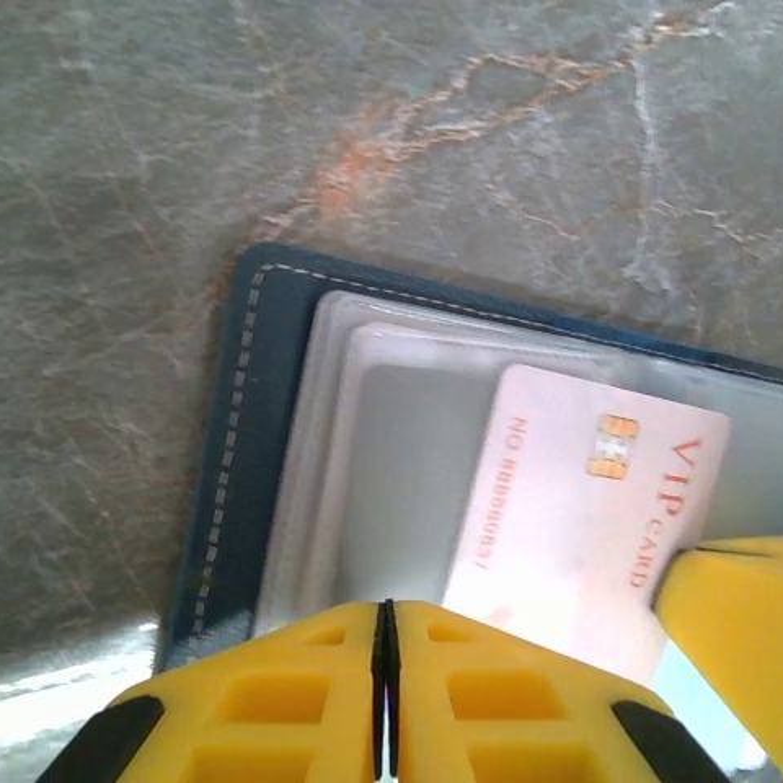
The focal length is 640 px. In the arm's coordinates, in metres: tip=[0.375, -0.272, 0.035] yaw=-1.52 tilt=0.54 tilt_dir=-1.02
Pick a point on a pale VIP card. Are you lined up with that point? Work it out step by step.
Pale VIP card: at (597, 473)
Spot straight below the gripper: (344, 586)
Gap right in the picture ≈ 0.051 m
Gap up in the picture ≈ 0.012 m
Picture right, in the arm's axes = (cos(yaw), sin(yaw)) = (cos(-1.52), sin(-1.52)) = (0.051, -0.999)
Picture up, in the arm's axes = (-sin(yaw), cos(yaw)) = (0.999, 0.051)
Move = gap right × picture right + gap up × picture up = 0.051 × (0.051, -0.999) + 0.012 × (0.999, 0.051) = (0.015, -0.050) m
Target = tip + move = (0.375, -0.272) + (0.015, -0.050) = (0.390, -0.322) m
Distance to move = √(0.015² + (-0.050)²) = 0.052 m
Lined up (within 0.02 m)? 0.052 ≥ 0.02, so no
